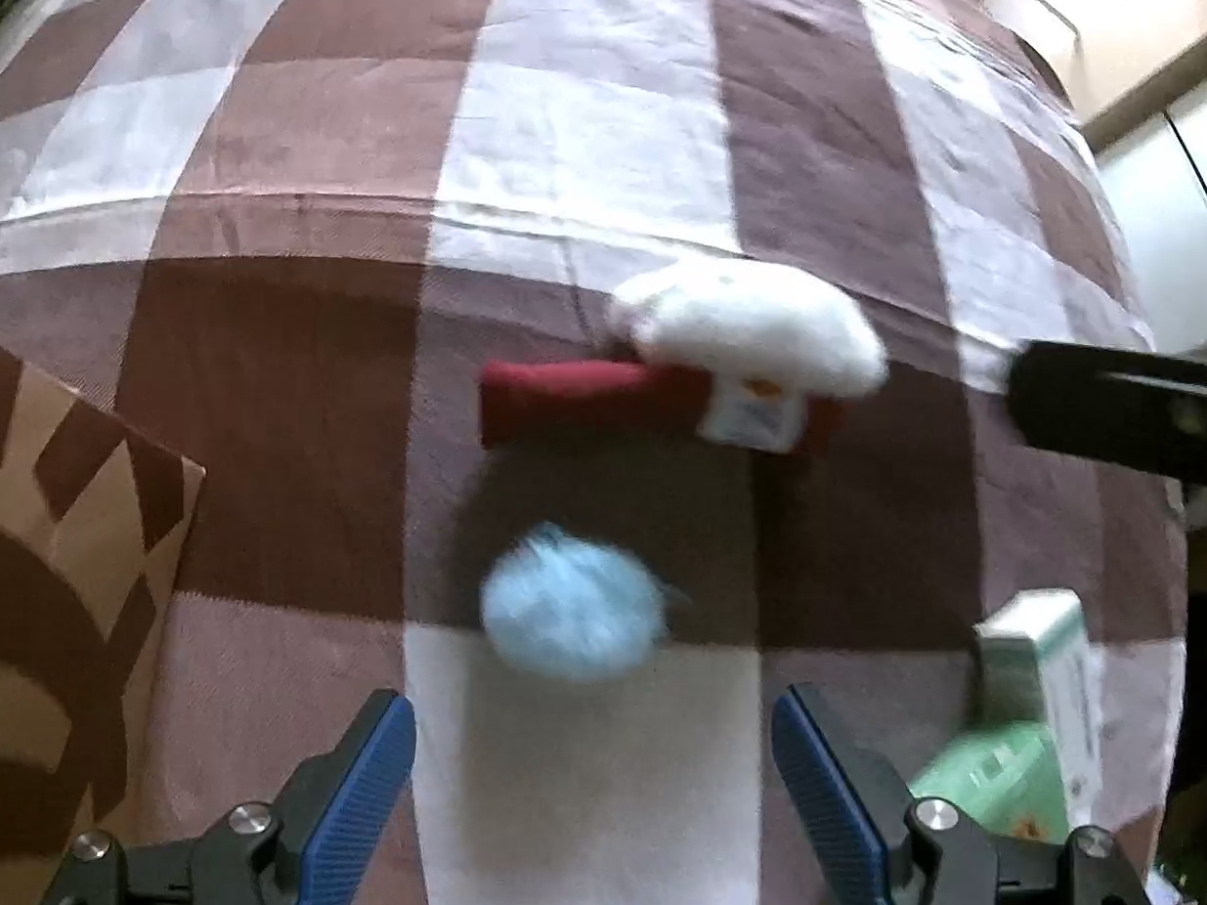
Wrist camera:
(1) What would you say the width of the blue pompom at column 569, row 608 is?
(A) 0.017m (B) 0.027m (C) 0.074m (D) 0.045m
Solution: (D) 0.045m
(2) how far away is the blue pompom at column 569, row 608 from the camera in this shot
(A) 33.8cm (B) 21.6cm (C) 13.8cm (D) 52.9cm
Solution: (C) 13.8cm
